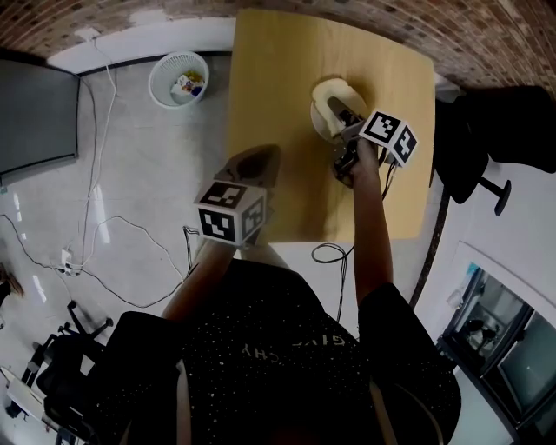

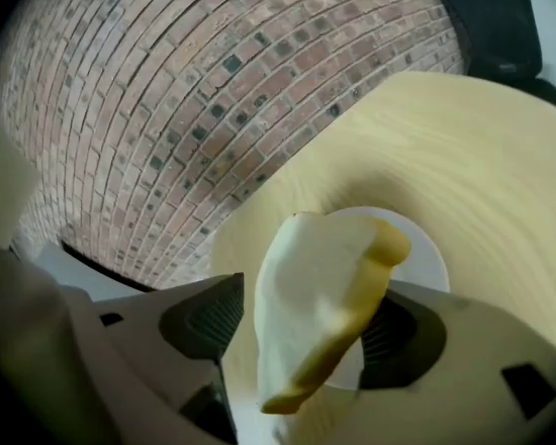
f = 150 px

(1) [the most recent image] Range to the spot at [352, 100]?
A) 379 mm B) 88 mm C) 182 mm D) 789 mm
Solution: A
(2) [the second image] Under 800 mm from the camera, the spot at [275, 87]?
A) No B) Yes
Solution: B
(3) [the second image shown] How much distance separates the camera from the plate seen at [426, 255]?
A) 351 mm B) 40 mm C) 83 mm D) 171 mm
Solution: C
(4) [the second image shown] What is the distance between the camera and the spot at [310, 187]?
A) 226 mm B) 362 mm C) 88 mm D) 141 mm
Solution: A
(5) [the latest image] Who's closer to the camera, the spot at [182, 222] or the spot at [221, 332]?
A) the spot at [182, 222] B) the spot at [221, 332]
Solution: B
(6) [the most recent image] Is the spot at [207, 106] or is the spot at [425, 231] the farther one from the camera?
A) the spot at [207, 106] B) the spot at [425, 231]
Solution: A
